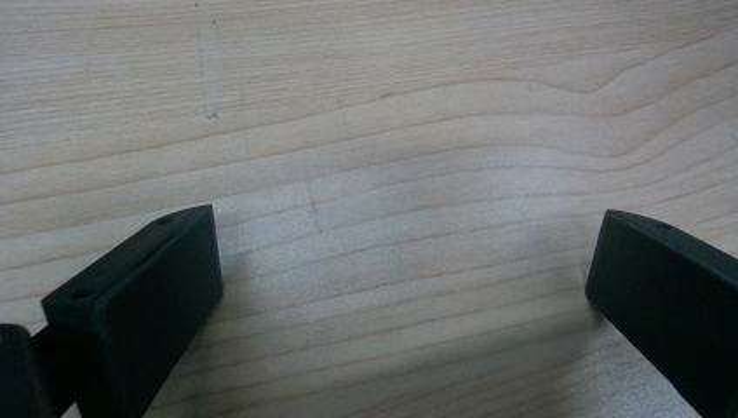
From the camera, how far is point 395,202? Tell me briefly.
It's 0.110 meters away.

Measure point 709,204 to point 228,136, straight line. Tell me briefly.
Straight line: 0.146 meters.

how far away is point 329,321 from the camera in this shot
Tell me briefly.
About 0.096 meters.

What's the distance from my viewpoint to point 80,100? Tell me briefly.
0.124 meters or so.

